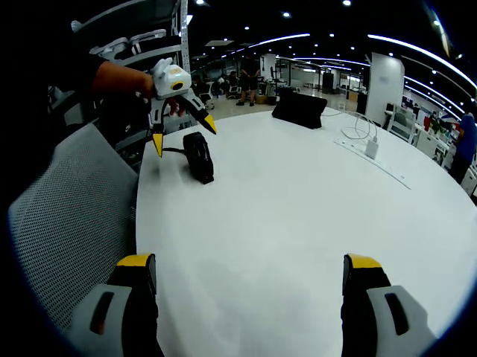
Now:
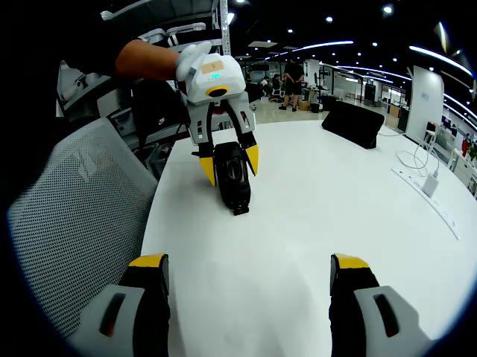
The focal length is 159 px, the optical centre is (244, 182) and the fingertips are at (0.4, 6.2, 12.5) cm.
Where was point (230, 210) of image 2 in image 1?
[199, 185]
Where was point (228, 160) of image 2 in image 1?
[194, 144]
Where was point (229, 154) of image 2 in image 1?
[195, 141]
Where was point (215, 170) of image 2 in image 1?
[185, 156]
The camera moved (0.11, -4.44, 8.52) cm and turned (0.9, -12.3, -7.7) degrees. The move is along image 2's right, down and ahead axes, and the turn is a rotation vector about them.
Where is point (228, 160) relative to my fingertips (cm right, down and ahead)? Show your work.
In image 1: (194, 144)
Lens distortion: too large to triangulate
Depth ≈ 21.5 cm
Right of the camera = (x - centre x) × depth / focal length = (228 - 244) × 21.5 / 159 = -2.2 cm
Down from the camera = (y - centre y) × depth / focal length = (160 - 182) × 21.5 / 159 = -3.0 cm
From the fingertips = (right, down, depth) - fingertips = (-2.2, -3.0, 21.5) - (0.4, 6.2, 12.5) = (-2.6, -9.2, 9.0) cm
If I closed now, would that point be between the fingertips? no
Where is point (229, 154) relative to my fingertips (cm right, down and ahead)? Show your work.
In image 1: (195, 141)
Lens distortion: too large to triangulate
Depth ≈ 21.7 cm
Right of the camera = (x - centre x) × depth / focal length = (229 - 244) × 21.7 / 159 = -2.0 cm
Down from the camera = (y - centre y) × depth / focal length = (154 - 182) × 21.7 / 159 = -3.8 cm
From the fingertips = (right, down, depth) - fingertips = (-2.0, -3.8, 21.7) - (0.4, 6.2, 12.5) = (-2.4, -10.0, 9.2) cm
If I closed now, would that point be between the fingertips? no
